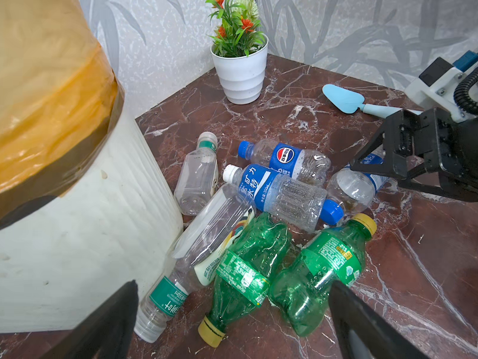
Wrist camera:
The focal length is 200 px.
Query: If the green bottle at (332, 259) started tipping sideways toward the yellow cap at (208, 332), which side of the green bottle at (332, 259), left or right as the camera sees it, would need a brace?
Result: left
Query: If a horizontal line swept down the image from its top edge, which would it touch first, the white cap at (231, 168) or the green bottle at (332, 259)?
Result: the white cap
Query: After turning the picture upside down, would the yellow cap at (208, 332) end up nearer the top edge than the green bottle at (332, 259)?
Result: yes
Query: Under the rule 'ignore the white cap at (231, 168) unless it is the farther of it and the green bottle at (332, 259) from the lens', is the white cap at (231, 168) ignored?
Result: no
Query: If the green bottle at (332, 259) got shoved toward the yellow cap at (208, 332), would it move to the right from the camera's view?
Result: no
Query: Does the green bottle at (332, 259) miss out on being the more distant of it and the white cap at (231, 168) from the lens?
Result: yes
